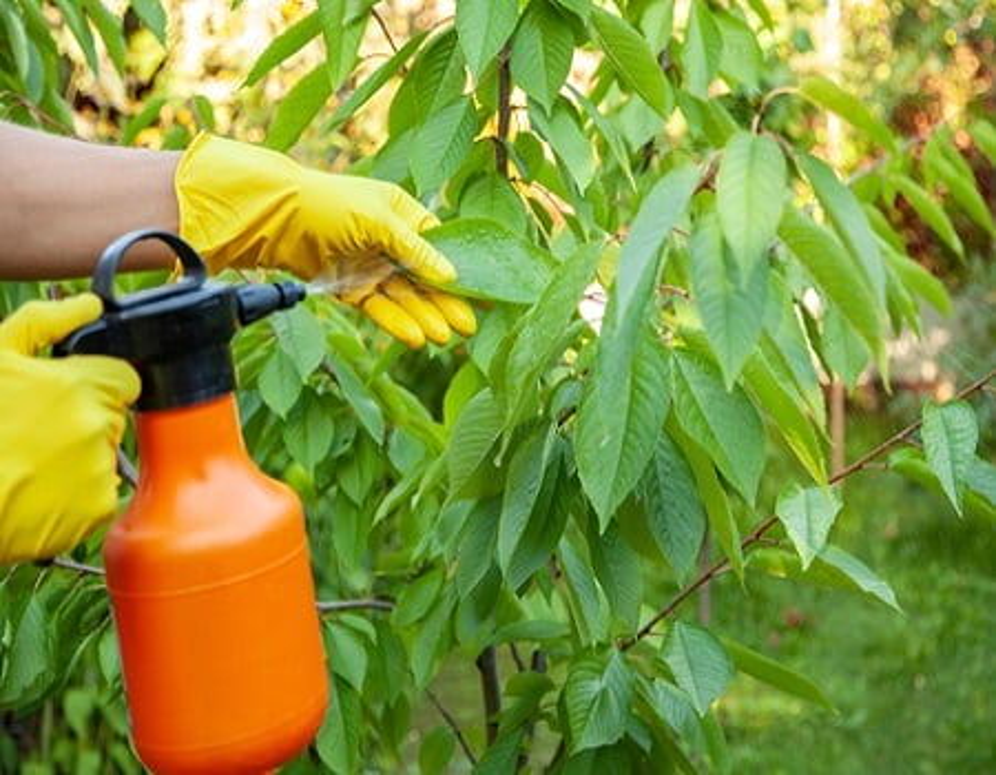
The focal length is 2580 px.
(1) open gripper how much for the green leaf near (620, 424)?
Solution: 0.05 metres.
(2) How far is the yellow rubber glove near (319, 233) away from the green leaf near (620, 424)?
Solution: 0.33 metres.
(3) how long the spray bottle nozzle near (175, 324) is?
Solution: 0.15 metres.
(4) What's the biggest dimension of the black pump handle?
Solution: 0.06 metres.
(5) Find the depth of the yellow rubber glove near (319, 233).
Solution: 1.80 metres.
